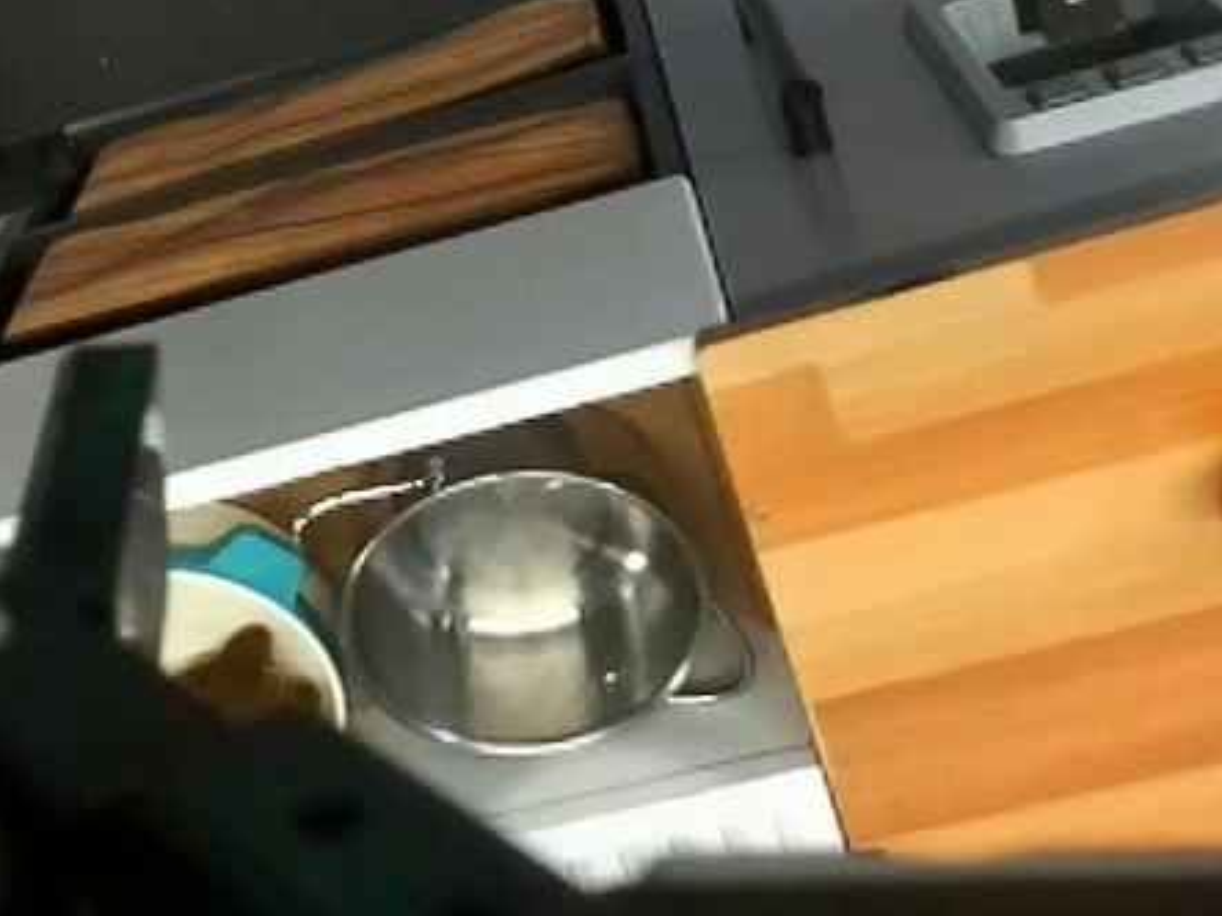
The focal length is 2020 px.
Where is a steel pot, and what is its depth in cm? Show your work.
Pixel: (531, 611)
Edges: (345, 662), (697, 561)
Size in pixels = sqrt((697 - 345)^2 + (662 - 561)^2) = 366 px
Actual size: about 13.4 cm
Depth = focal length * actual size / size in pixels = 2020 * 13.4 / 366 = 74.0 cm
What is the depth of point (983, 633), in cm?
68.8
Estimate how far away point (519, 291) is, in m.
0.776
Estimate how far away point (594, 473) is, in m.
0.718
